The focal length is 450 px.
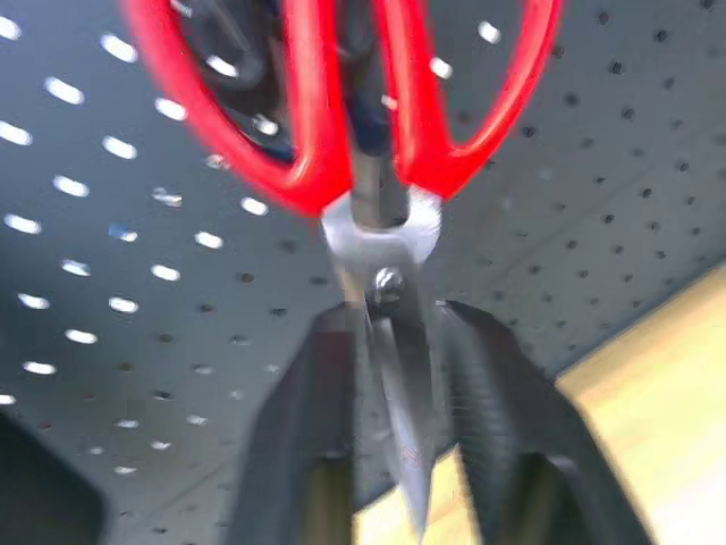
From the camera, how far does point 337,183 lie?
0.085m

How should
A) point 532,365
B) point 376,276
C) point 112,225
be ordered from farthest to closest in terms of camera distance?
point 112,225 > point 376,276 > point 532,365

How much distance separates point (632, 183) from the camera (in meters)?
0.229

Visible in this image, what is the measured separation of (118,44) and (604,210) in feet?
0.741

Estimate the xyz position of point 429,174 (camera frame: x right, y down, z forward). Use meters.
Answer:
(0.013, -0.019, 0.086)

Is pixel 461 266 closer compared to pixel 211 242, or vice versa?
pixel 211 242

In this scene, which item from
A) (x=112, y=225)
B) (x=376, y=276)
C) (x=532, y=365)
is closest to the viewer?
(x=532, y=365)

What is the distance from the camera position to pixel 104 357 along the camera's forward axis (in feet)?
0.585

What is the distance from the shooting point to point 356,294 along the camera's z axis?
0.099 metres

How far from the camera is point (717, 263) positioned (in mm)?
281

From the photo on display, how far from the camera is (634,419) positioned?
0.821 ft

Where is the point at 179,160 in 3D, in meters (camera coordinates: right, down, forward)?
(-0.062, -0.038, 0.150)

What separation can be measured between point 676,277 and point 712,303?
0.082 feet

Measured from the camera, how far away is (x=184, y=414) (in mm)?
205

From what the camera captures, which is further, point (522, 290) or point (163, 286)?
point (522, 290)

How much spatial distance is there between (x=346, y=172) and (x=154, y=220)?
0.100 metres

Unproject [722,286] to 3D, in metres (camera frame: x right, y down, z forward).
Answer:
(0.223, 0.008, 0.274)

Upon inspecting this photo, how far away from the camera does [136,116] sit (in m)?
0.140

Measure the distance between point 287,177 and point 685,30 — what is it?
21.2 cm

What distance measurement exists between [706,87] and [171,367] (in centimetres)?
28.0

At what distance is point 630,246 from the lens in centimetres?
25.2

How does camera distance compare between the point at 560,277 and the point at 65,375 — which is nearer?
the point at 65,375

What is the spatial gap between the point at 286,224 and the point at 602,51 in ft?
0.501
